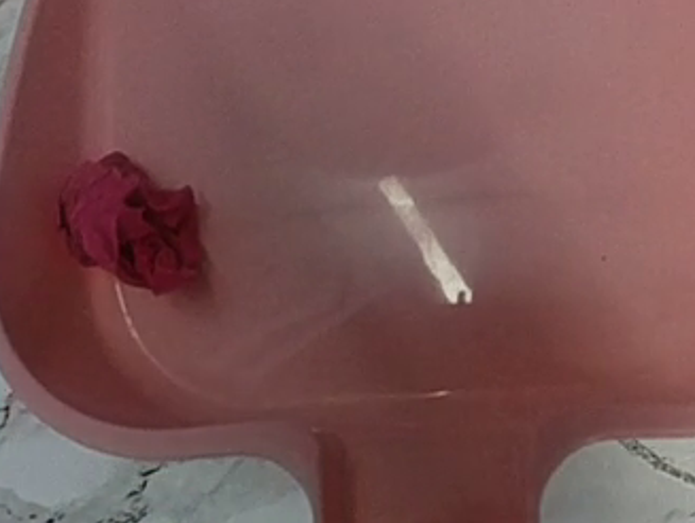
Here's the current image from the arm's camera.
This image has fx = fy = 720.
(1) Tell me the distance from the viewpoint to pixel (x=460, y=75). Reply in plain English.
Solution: From where the picture was taken, pixel (x=460, y=75) is about 125 mm away.
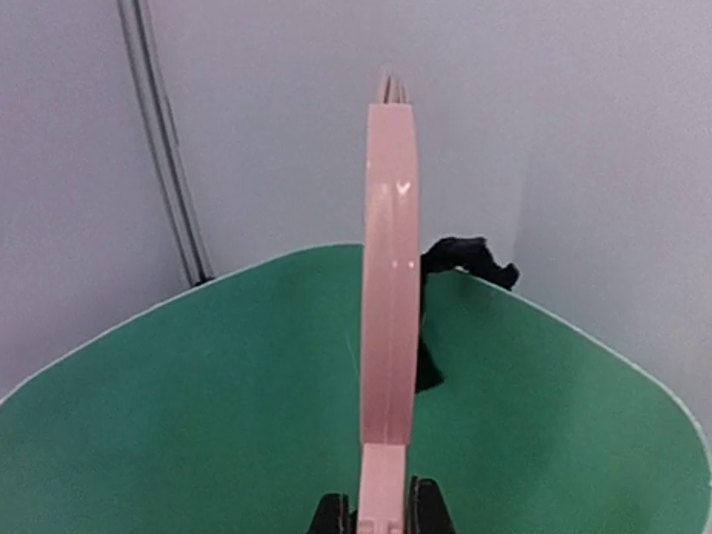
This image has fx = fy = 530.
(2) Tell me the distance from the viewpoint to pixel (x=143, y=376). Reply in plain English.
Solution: From where the picture was taken, pixel (x=143, y=376) is about 218 mm away.
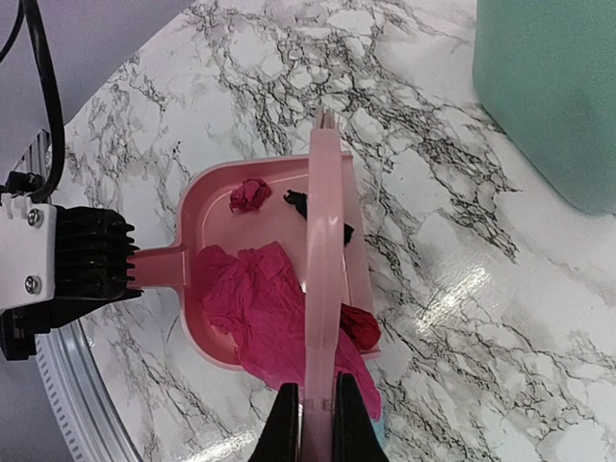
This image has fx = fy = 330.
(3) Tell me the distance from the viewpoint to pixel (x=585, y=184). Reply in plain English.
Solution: From where the picture was taken, pixel (x=585, y=184) is about 166 mm away.
